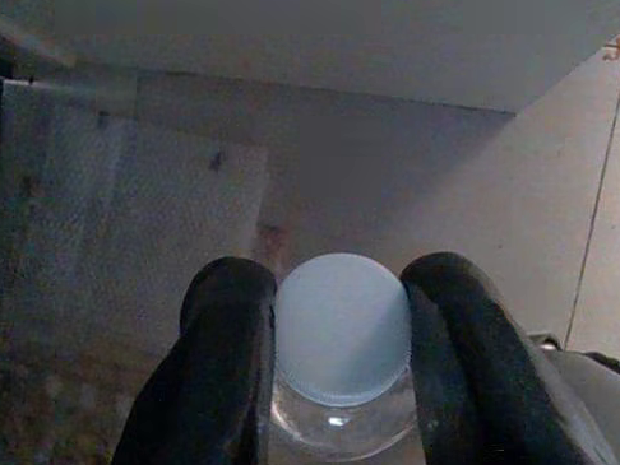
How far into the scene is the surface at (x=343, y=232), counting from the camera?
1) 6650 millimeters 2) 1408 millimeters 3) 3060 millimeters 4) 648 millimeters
4) 648 millimeters

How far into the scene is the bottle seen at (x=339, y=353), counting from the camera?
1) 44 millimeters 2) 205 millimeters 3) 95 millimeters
3) 95 millimeters

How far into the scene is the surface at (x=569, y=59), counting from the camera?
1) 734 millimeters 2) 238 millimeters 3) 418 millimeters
3) 418 millimeters

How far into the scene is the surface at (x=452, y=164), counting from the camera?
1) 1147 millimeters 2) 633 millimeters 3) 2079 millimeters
2) 633 millimeters

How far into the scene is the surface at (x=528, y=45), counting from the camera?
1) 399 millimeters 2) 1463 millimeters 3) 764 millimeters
1) 399 millimeters

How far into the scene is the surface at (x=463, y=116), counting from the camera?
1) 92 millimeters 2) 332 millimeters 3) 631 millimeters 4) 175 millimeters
3) 631 millimeters

